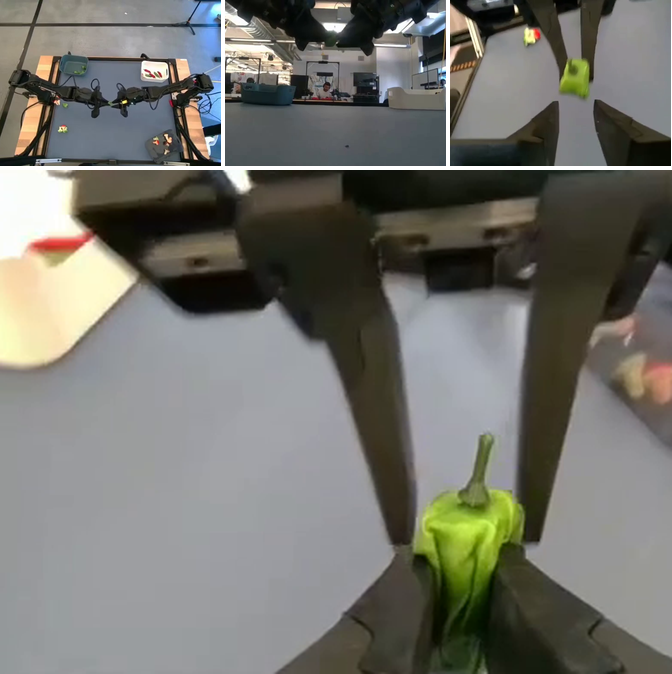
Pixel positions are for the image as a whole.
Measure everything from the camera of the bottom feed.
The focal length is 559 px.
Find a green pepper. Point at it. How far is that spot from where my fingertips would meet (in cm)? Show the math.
Where the fingertips would meet: at (459, 572), depth ≈ 11.0 cm
Green pepper: at (466, 542), depth ≈ 9.8 cm
Ahead = object depth - fingertip depth = 9.8 - 11.0 = -1.2 cm
Right of the fingertips ≈ 0.0 cm
Down from the fingertips ≈ -0.7 cm
Total distance = √(ahead² + right² + down²) = √((-1.2)² + 0.0² + (-0.7)²) = 1.4 cm
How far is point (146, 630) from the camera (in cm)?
25.4
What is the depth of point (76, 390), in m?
0.356
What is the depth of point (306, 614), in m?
0.271
